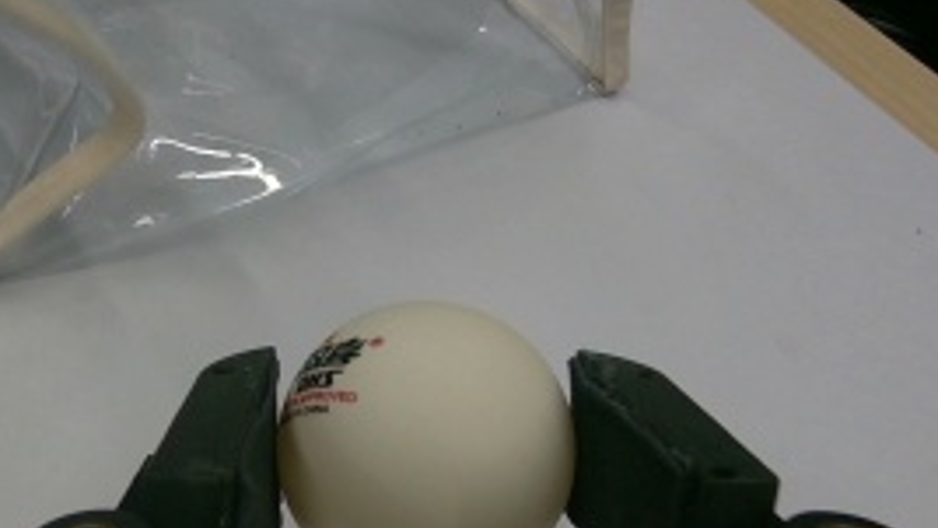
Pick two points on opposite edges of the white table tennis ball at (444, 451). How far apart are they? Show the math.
True span ≈ 3.4 cm
Edge pixels: (281, 451), (572, 451)
Span in pixels = 572 - 281 = 291 px
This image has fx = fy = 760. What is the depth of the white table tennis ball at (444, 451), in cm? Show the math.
Depth = focal length × true span / span in pixels = 760 × 3.4 / 291 = 8.9 cm
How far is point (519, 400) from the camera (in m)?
0.086
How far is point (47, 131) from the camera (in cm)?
23.7
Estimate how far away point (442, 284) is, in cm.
22.9
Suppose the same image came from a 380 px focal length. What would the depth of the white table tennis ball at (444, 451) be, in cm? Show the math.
Depth = focal length × true span / span in pixels = 380 × 3.4 / 291 = 4.4 cm
